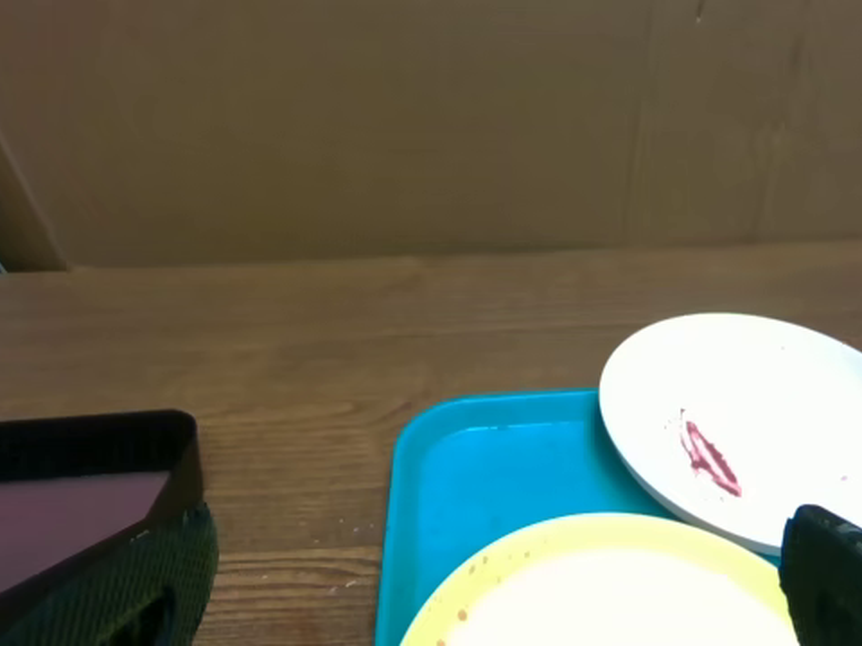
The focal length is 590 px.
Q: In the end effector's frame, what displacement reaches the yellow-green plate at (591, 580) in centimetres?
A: right: 4.3 centimetres / down: 15.0 centimetres / forward: 11.7 centimetres
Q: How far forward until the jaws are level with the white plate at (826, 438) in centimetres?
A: 20.3 centimetres
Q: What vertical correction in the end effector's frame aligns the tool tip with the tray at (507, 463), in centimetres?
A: down: 14.9 centimetres
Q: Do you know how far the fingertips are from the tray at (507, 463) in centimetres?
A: 24.8 centimetres
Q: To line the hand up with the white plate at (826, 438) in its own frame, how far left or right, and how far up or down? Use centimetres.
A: right: 19.0 centimetres / down: 13.5 centimetres
